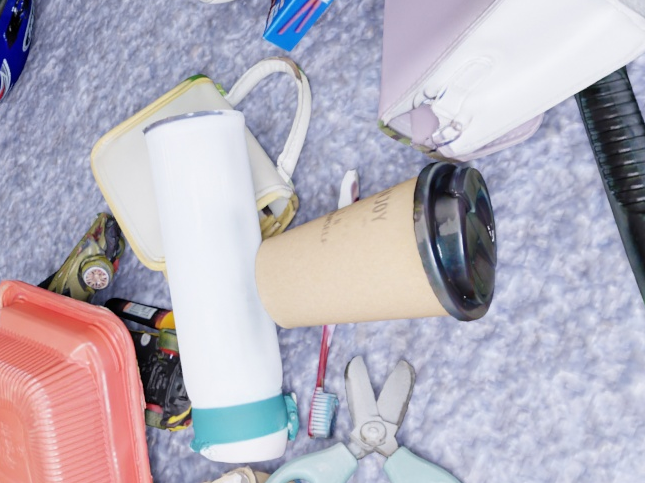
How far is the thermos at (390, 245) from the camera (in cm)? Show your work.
Edges: (256, 254), (497, 246)
Actual size parallel to the image plane ≈ 14.4 cm
Apparent size = √((497 − 256)² + (254 − 246)²) = 241 px
Focal length ≈ 920 px
Distance = focal length × actual size ÷ apparent size = 920 × 14.4 ÷ 241 = 55.0 cm
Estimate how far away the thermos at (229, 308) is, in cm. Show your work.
Edges: (196, 112), (249, 463)
Actual size parallel to the image plane ≈ 23.1 cm
Apparent size = √((249 − 196)² + (463 − 112)²) = 355 px
Distance = focal length × actual size ÷ apparent size = 920 × 23.1 ÷ 355 = 59.9 cm
